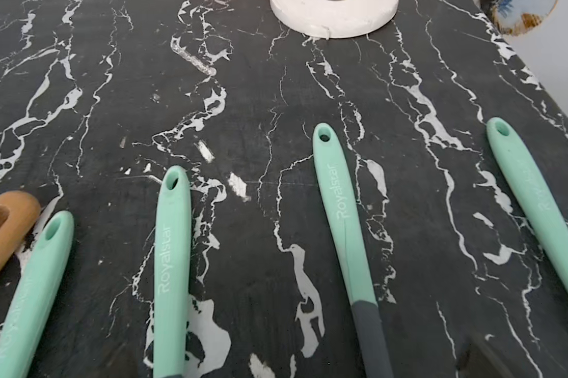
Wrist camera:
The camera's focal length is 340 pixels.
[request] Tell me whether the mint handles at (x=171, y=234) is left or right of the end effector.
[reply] left
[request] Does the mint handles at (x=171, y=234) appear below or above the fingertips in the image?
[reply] The mint handles at (x=171, y=234) appears above the fingertips in the image.
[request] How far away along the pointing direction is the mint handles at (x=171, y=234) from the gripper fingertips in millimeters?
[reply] Roughly 78 millimetres ahead of the tips.
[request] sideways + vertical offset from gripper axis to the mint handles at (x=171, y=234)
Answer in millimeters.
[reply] It's 66 millimetres left and 21 millimetres down.
